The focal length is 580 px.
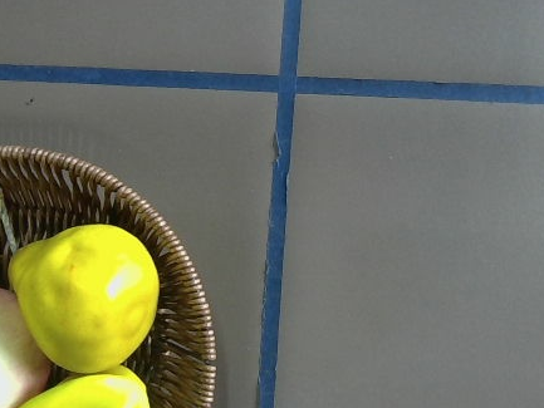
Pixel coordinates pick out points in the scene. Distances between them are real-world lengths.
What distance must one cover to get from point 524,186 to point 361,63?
118mm

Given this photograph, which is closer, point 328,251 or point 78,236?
point 78,236

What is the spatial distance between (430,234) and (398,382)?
0.09 meters

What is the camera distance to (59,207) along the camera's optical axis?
1.135ft

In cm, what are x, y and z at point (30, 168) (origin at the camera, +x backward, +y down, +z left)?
(-32.4, -2.0, 13.4)

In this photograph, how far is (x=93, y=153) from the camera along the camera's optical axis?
0.36 meters

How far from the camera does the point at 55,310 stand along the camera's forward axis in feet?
0.90

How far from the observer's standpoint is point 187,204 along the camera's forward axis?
0.35m

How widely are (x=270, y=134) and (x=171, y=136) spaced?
6.0 centimetres

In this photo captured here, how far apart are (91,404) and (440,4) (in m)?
0.29

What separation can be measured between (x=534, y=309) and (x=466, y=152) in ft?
0.33

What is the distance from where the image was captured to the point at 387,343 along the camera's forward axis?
342 mm

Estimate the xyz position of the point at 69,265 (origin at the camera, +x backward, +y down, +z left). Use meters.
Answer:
(-0.278, 0.029, 0.097)

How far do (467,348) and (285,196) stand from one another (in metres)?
0.14

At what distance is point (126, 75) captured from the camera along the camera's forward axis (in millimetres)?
356

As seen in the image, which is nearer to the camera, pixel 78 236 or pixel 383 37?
pixel 78 236

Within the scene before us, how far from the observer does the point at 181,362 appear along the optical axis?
327mm

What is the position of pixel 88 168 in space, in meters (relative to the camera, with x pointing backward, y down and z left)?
(-0.310, -0.019, 0.097)

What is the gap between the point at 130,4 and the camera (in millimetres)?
355

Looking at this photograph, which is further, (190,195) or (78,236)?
(190,195)

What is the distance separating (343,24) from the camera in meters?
0.34
